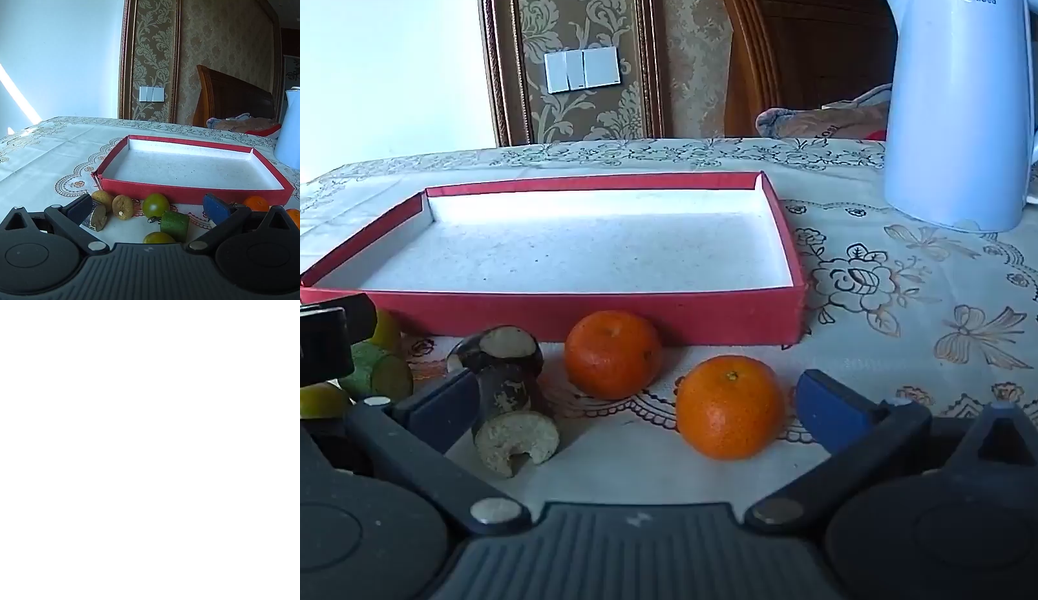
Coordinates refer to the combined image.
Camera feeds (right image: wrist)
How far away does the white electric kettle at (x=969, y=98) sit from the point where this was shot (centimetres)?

31.5 cm

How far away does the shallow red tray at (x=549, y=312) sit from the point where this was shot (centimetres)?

23.8 cm

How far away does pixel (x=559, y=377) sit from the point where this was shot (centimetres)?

23.1 cm

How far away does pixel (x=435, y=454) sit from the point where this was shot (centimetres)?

6.9 cm

